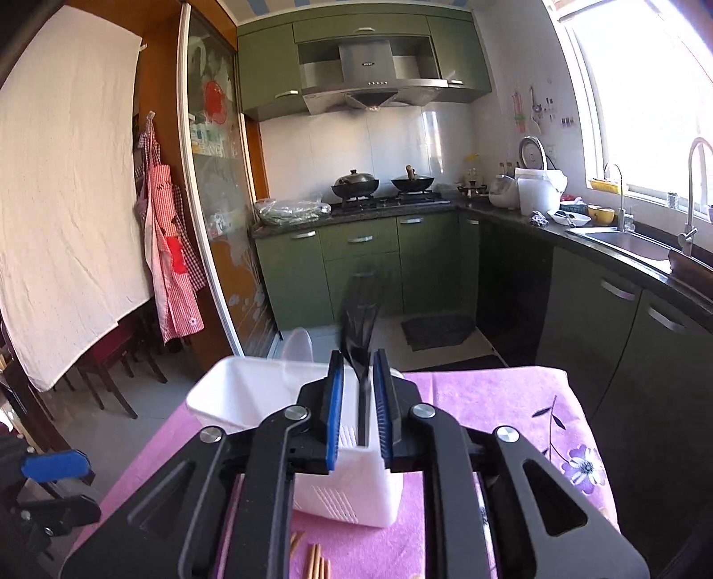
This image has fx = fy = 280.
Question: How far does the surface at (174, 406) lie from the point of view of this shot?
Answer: About 130.6 centimeters.

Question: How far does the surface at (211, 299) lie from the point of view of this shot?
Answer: About 110.9 centimeters.

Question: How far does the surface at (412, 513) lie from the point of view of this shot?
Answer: About 19.1 centimeters.

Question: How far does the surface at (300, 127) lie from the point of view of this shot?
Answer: About 180.1 centimeters.

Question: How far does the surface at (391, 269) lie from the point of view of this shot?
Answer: About 171.6 centimeters.

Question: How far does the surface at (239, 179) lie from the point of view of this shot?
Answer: About 148.6 centimeters.

